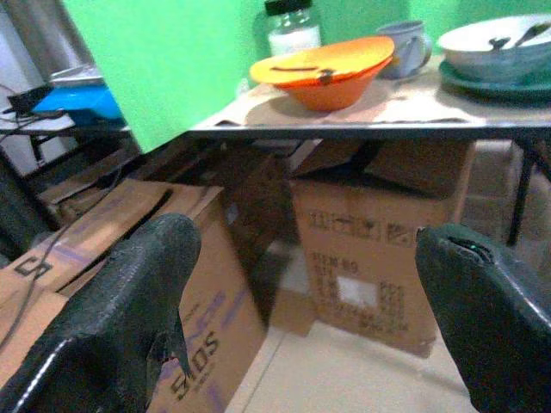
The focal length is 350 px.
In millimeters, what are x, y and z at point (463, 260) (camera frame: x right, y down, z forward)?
(41, 12, 77)

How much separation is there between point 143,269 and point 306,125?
0.440 metres

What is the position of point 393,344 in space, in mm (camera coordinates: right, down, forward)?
(292, 350, 882)

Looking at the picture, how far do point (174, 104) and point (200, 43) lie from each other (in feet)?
0.385

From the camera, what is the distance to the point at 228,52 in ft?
2.122

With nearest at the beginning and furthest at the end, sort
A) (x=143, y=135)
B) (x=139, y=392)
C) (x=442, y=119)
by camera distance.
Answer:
(x=139, y=392) → (x=442, y=119) → (x=143, y=135)

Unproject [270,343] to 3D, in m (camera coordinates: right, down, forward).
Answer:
(-0.021, 0.373, 0.946)

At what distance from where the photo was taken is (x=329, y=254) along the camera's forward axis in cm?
83.0

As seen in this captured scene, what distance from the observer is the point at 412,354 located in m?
0.856

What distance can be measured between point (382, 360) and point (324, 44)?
29.23 inches

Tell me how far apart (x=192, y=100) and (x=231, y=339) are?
559mm

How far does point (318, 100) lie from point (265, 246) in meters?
0.722

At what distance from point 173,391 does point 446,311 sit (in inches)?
28.89

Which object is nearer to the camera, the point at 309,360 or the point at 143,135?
the point at 143,135

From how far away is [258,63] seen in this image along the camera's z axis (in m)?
0.554

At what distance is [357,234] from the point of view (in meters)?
0.745

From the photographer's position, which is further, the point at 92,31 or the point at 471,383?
the point at 92,31

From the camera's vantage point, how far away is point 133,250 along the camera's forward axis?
0.246 feet

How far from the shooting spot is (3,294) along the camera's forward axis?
575 mm

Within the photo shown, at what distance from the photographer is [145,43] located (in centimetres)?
51.7

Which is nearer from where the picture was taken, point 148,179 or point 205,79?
point 205,79

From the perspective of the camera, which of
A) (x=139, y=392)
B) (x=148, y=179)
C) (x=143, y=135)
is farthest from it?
(x=148, y=179)

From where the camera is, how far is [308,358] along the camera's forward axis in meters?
0.896
